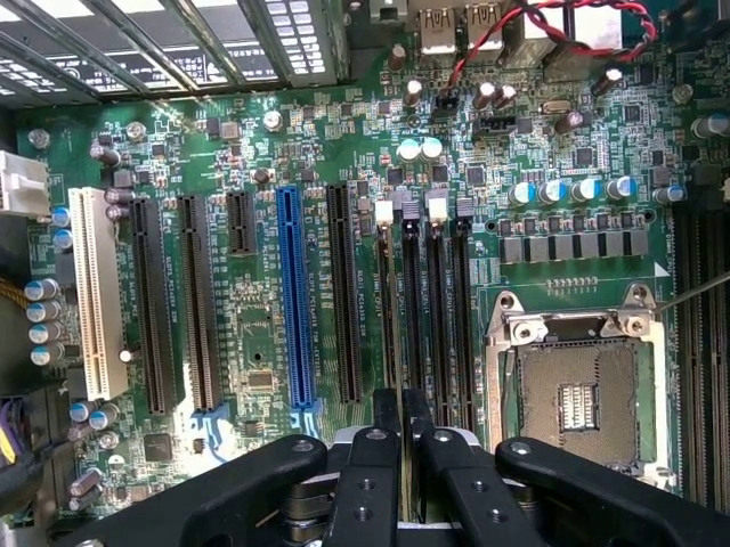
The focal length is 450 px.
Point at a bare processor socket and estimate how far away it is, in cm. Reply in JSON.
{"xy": [575, 400], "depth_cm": 19.1}
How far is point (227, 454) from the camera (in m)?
0.20
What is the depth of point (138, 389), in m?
0.20
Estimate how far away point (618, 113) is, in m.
0.19
